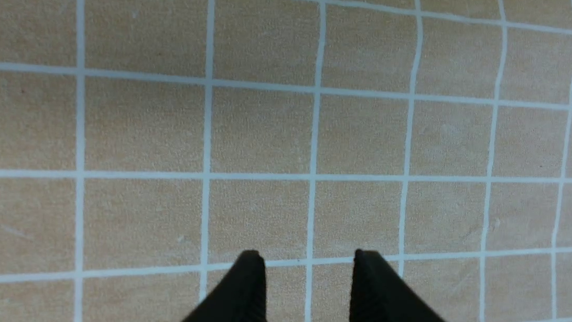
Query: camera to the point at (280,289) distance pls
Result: Roughly 218 millimetres from the viewpoint.
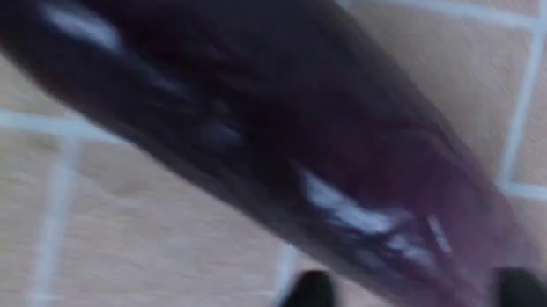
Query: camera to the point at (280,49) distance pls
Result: Roughly 143 millimetres from the viewpoint.
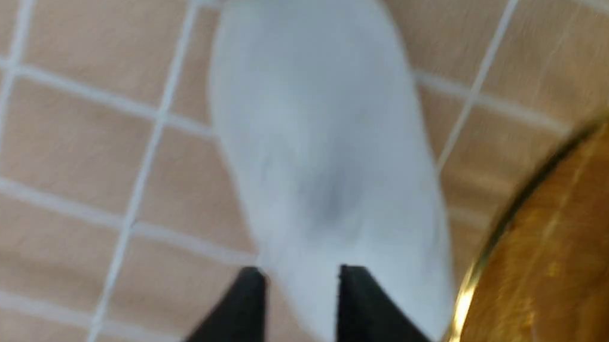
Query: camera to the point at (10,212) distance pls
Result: Roughly 184 millimetres from the viewpoint.
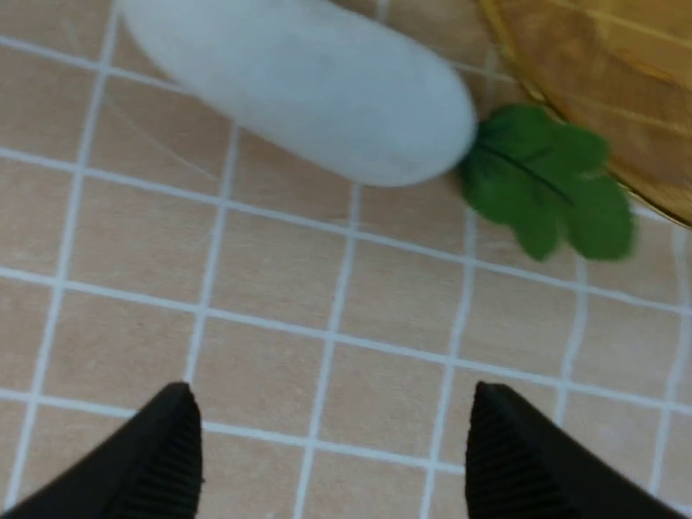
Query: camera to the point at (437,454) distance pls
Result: Roughly 262 millimetres from the viewpoint.
